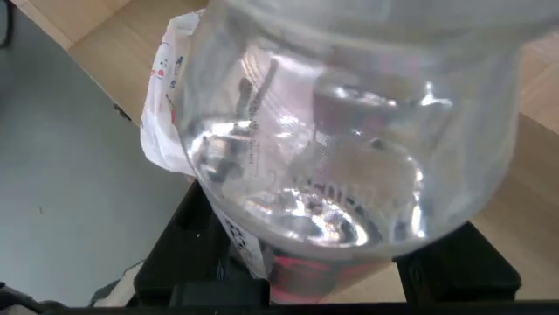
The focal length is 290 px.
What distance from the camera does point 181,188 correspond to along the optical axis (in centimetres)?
118.4
